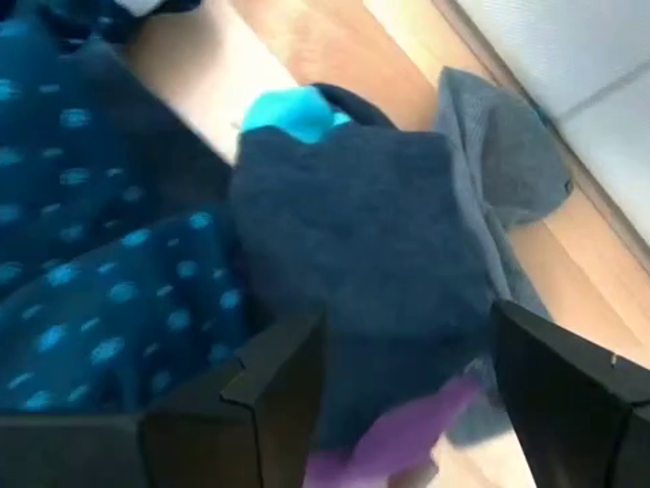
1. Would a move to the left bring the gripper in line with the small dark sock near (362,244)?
Yes.
